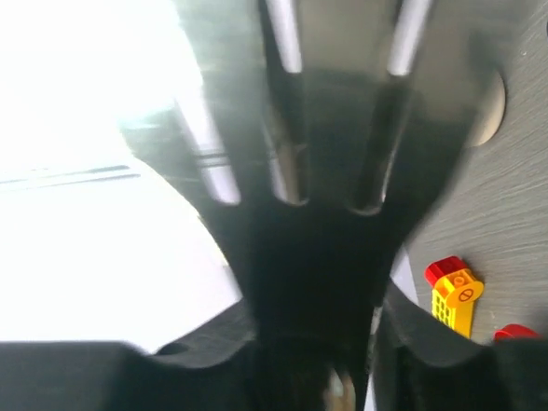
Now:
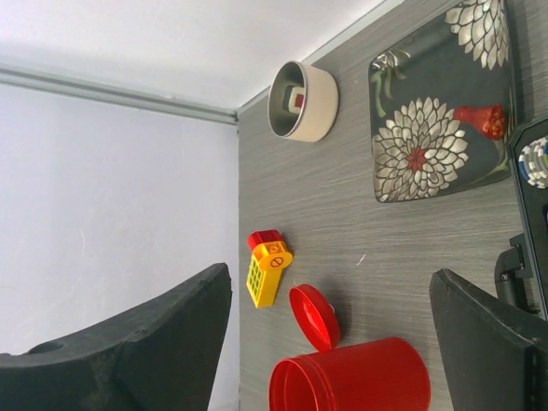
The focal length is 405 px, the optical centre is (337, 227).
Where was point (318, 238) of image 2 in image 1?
[514, 260]
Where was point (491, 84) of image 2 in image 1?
out of view
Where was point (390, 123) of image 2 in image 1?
out of view
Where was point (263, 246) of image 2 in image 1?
[445, 279]
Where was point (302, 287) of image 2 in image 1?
[512, 330]
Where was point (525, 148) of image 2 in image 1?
out of view
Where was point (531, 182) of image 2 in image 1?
out of view
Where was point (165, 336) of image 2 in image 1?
on the gripper
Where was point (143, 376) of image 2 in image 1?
on the gripper
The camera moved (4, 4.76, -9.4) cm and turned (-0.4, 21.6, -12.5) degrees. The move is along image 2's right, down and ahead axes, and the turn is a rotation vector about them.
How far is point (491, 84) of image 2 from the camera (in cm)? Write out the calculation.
Same point in image 1: out of view, so can't triangulate
Depth by eye ≈ 39.4 cm
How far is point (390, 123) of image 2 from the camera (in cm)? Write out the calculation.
Same point in image 1: out of view, so can't triangulate
Depth by eye ≈ 50.7 cm
